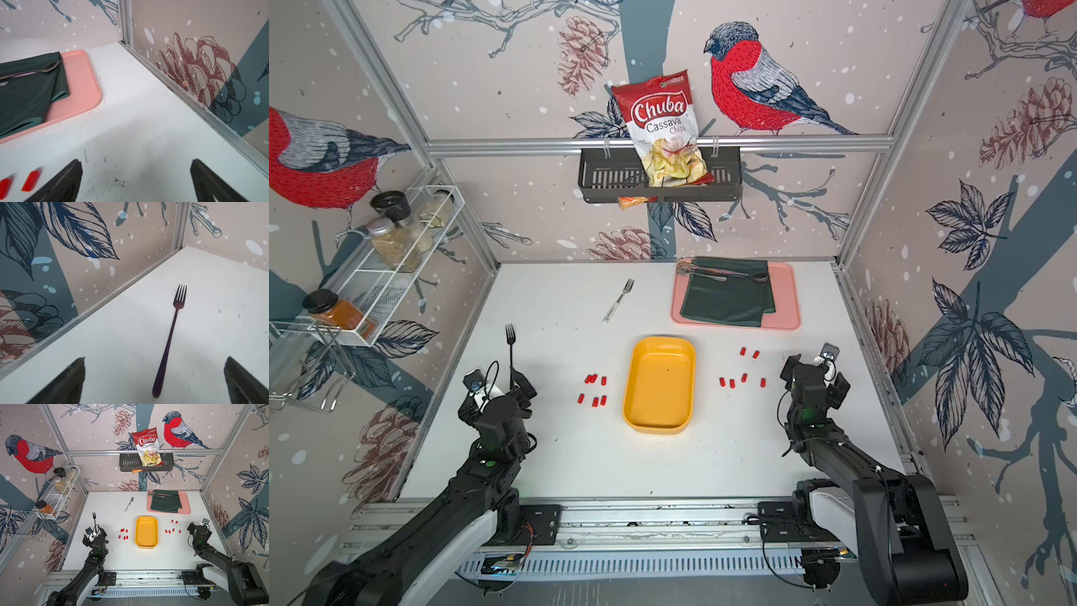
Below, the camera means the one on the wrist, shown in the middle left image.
What's the distance from my viewpoint to the black fork at (170, 338), in cm?
Estimated at 25.0cm.

Could you tell me how far to the left or right the black fork at (170, 338) is from the fingers, in cm?
From here, 2.7cm right.

